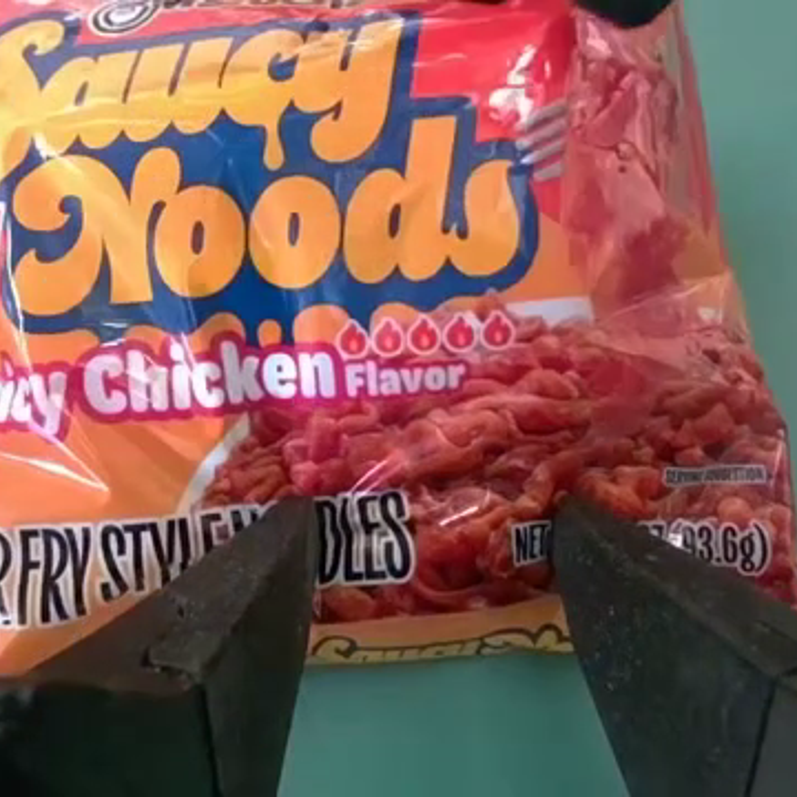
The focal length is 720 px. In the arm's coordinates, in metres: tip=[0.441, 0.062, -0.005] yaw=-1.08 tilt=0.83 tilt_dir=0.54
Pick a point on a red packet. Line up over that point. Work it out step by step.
Red packet: pixel (319, 333)
Spot straight below the gripper: (437, 530)
Offset right in the image ≈ -0.016 m
Offset up in the image ≈ 0.022 m
Image right, in the arm's axes = (cos(yaw), sin(yaw)) = (cos(-1.08), sin(-1.08)) = (0.471, -0.882)
Image up, in the arm's axes = (-sin(yaw), cos(yaw)) = (0.882, 0.471)
Move = offset right × image right + offset up × image up = -0.016 × (0.471, -0.882) + 0.022 × (0.882, 0.471) = (0.012, 0.024) m
Goal = tip + move = (0.441, 0.062) + (0.012, 0.024) = (0.453, 0.086) m
Length of the move = √(0.012² + 0.024²) = 0.027 m
Already lined up (within 0.02 m)? 0.027 ≥ 0.02, so no
